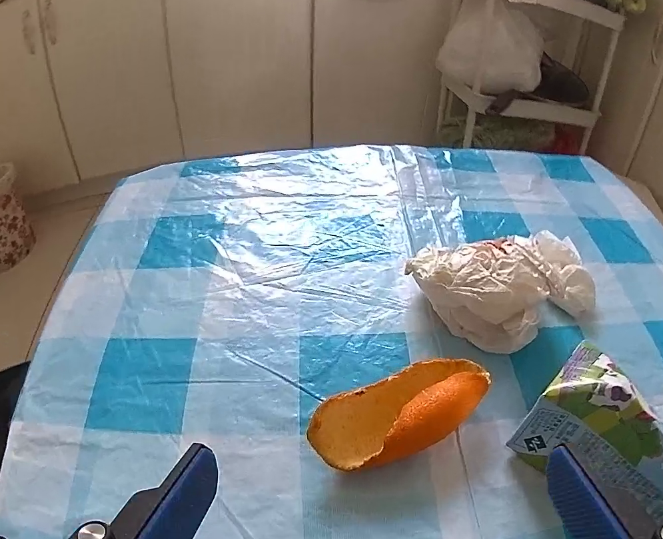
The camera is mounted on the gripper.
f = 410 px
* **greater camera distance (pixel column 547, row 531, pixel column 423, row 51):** Pixel column 423, row 51.
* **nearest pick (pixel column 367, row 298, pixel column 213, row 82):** Pixel column 367, row 298.
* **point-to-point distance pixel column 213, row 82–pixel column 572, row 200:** 94.9 centimeters.
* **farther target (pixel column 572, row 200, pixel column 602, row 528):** Pixel column 572, row 200.
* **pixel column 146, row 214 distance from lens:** 29.6 centimeters.
